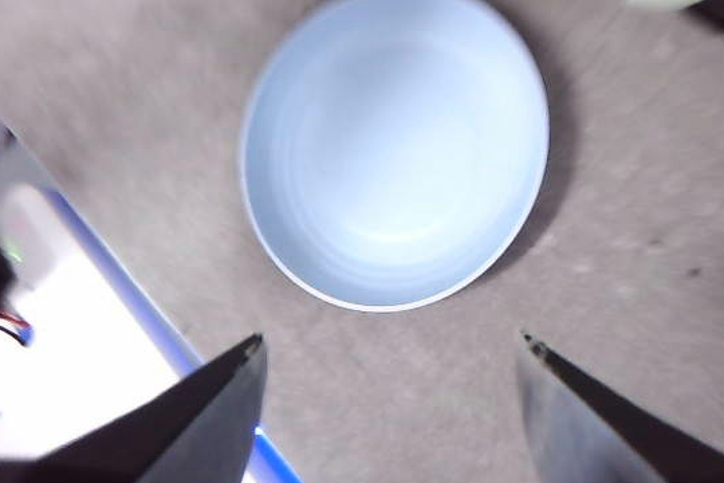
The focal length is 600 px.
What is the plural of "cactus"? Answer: Cacti or cactuses
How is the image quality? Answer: The photo is somewhat blurry, with an overexposed white area at the lower left.
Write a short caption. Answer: A light blue bowl sits on a grey surface in front of an open gripper.
10 in wide hole, the blue plate at (393, 141) pass or not Answer: Yes
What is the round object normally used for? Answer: Holding or serving food
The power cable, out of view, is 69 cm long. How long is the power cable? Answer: The power cable is 69 cm long.
